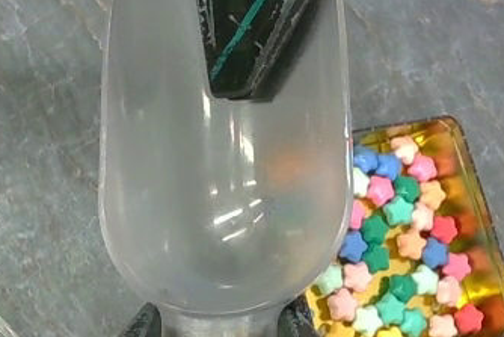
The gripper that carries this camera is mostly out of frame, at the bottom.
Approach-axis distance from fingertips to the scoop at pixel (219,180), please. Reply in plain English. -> The forward distance from the fingertips along the approach axis to the scoop at pixel (219,180) is 3.0 cm.
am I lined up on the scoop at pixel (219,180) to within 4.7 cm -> yes
